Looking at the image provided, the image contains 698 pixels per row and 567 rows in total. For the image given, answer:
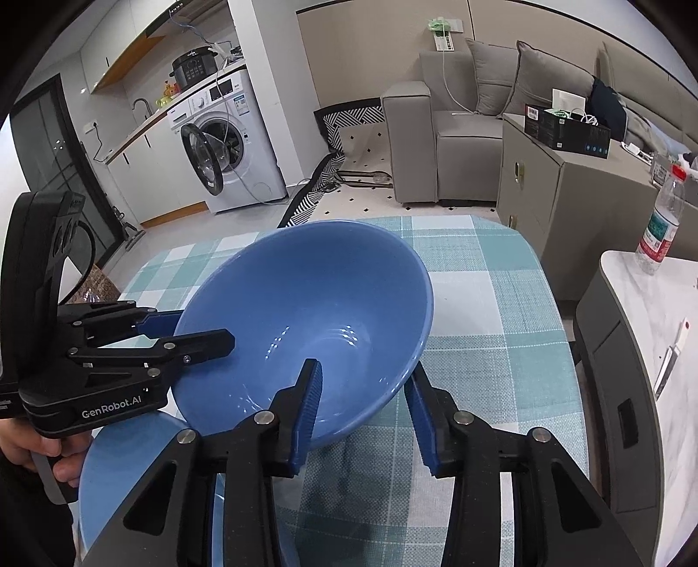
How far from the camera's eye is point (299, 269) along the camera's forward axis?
0.669ft

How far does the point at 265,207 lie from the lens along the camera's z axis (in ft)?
4.807

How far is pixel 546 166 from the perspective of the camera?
0.392 metres

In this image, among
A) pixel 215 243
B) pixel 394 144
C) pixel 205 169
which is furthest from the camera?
pixel 205 169

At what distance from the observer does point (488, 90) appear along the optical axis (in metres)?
0.916

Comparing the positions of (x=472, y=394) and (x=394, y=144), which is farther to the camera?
(x=394, y=144)

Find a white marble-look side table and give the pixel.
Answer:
(645, 314)

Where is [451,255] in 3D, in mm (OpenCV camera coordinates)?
(95, -49, 269)

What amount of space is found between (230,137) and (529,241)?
146.7 cm

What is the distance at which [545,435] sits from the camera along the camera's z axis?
62 mm

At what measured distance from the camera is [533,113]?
0.360 meters

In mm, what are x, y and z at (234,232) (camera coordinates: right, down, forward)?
(-719, -391, 1354)

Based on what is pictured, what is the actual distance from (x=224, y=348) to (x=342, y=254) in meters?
0.106

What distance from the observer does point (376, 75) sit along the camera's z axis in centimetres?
120.8

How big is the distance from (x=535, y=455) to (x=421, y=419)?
4.2 centimetres

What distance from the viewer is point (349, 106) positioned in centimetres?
138.8

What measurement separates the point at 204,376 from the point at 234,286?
0.075 m

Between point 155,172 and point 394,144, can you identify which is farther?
point 155,172
